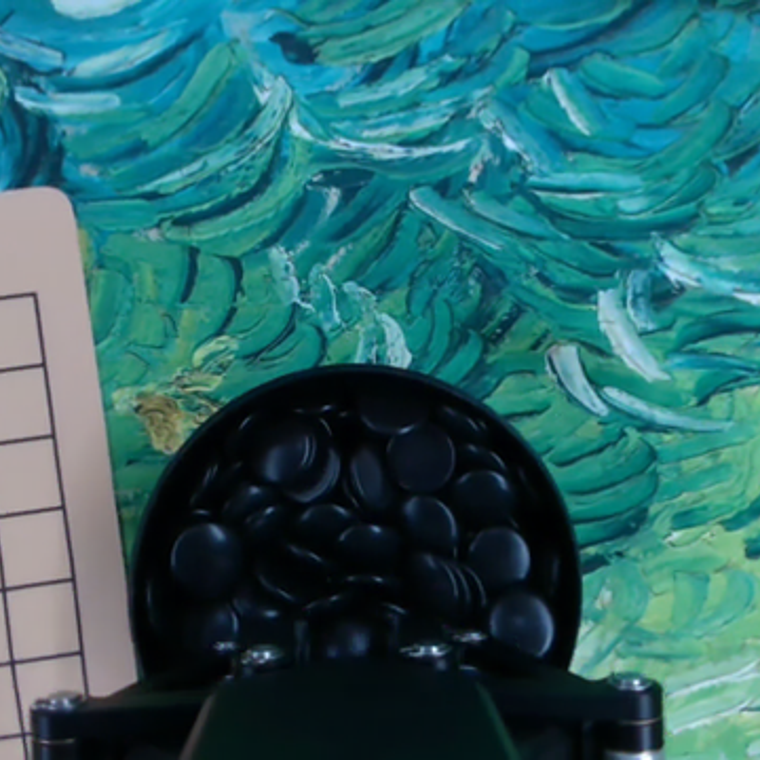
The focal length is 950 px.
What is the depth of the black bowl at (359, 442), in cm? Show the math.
Real span ≈ 12.4 cm
Opposite edges: (142, 524), (566, 513)
Span in pixels = sqrt((566 - 142)^2 + (524 - 513)^2) = 424 px
Depth = focal length * real span / span in pixels = 950 * 12.4 / 424 = 27.8 cm
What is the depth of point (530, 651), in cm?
27.9
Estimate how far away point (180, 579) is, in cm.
27.9
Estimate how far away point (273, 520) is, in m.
0.28
